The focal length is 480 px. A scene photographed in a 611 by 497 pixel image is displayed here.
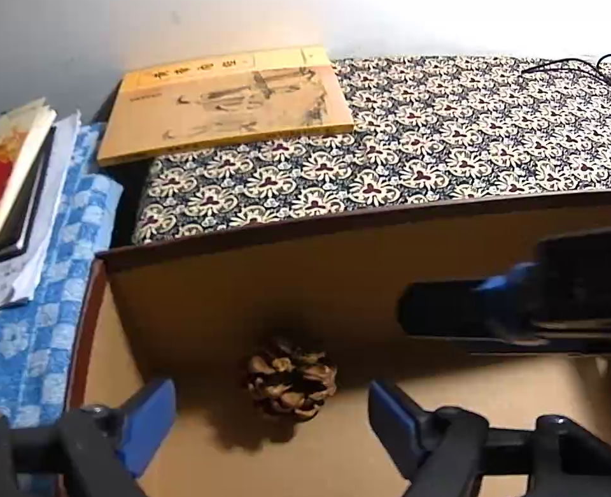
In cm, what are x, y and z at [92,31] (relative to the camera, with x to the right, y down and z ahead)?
(-24.9, -26.3, 48.4)

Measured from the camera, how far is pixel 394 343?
0.285 metres

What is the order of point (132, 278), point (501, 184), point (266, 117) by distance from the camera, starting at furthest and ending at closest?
point (266, 117), point (501, 184), point (132, 278)

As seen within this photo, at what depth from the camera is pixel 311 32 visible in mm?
534

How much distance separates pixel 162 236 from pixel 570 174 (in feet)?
1.224

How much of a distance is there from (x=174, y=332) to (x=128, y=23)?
41.7 centimetres

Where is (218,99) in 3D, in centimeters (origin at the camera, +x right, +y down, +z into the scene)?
(-8.9, -15.6, 47.3)

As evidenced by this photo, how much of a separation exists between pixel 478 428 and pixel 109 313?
0.554ft

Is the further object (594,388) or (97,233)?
(97,233)

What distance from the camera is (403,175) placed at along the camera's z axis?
400 mm

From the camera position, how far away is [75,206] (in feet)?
1.333

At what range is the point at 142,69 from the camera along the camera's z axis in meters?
0.531

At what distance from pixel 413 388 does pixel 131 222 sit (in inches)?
11.92

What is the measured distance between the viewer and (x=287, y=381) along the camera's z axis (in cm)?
23.7

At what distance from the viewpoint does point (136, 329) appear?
234 millimetres

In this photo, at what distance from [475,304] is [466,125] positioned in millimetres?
373

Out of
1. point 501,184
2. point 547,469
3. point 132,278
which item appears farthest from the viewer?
point 501,184

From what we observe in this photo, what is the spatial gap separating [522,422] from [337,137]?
11.77 inches

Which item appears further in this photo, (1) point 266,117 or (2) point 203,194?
(1) point 266,117

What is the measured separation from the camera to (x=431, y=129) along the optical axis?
447 mm

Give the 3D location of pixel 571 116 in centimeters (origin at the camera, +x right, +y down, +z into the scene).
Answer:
(30.6, -15.2, 46.7)

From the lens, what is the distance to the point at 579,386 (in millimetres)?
258

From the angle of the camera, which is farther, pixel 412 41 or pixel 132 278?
pixel 412 41
